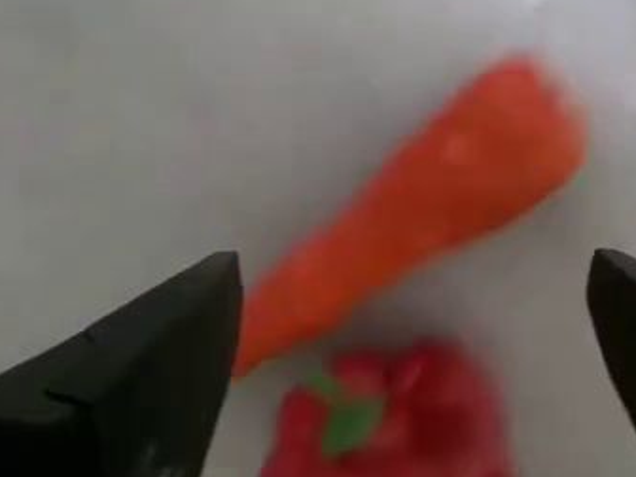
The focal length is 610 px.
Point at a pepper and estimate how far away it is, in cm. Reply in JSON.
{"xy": [392, 430], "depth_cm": 15.6}
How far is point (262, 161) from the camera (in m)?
0.207
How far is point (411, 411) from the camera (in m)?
0.159
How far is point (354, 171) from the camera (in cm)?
20.1
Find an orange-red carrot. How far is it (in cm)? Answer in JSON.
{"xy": [493, 156], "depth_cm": 15.9}
